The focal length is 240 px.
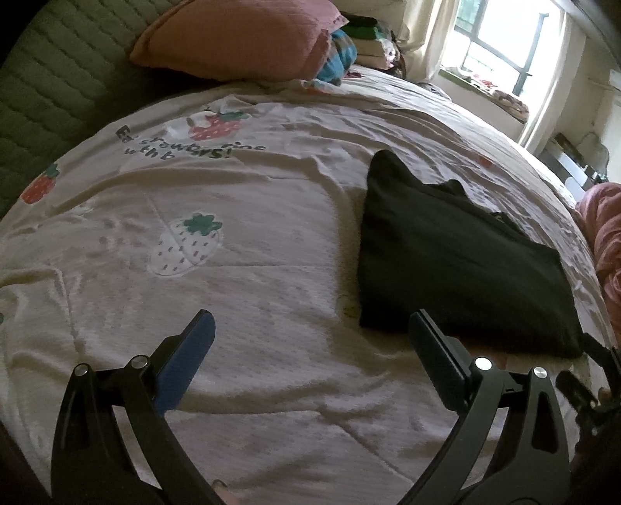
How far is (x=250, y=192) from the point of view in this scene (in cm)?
23.9

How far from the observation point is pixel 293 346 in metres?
0.148

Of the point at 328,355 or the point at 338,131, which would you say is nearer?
the point at 328,355

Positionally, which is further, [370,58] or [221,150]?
[370,58]

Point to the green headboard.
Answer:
(51, 86)

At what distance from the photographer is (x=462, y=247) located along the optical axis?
0.725 feet

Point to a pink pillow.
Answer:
[241, 39]

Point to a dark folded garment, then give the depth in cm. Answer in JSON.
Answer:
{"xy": [458, 256], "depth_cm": 20.6}

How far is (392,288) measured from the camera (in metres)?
0.170

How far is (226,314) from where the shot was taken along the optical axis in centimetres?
15.3

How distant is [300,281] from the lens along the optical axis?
0.606 feet

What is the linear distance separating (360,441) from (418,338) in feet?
0.274

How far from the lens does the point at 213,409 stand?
0.106m

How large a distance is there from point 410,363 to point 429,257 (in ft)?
0.300

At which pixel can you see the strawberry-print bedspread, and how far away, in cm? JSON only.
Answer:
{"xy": [241, 241], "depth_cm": 19.8}

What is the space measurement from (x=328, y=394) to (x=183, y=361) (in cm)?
9.5

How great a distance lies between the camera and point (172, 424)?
91mm

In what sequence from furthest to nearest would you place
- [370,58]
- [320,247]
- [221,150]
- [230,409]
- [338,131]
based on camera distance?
[370,58] > [338,131] > [221,150] > [320,247] > [230,409]

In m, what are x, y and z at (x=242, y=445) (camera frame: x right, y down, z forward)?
(-0.038, 0.111, 0.096)

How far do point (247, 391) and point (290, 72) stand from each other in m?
0.554

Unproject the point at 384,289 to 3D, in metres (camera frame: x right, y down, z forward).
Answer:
(0.055, 0.031, 0.169)
